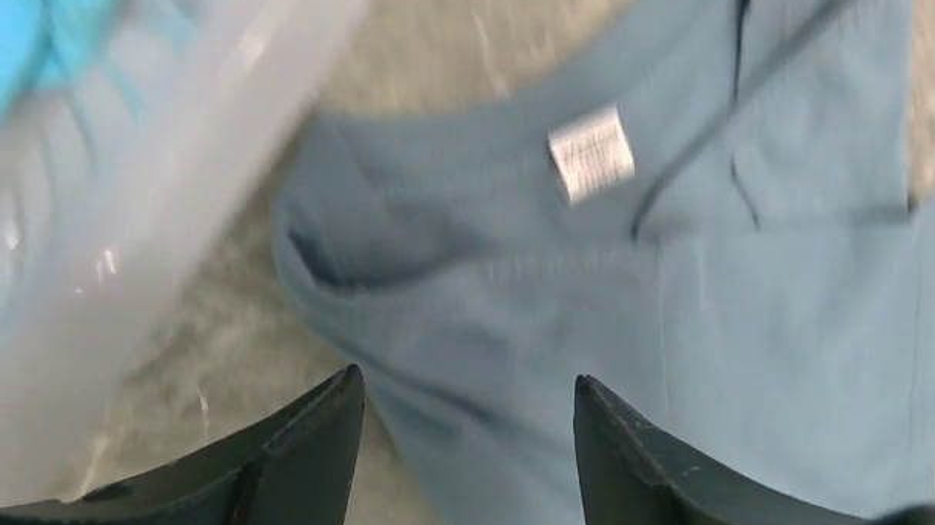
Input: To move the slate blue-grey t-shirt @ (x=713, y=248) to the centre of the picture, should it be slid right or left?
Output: Left
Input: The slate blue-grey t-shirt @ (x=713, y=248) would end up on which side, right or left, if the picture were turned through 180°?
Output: Left
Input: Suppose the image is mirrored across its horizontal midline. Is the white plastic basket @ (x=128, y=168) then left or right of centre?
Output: Left
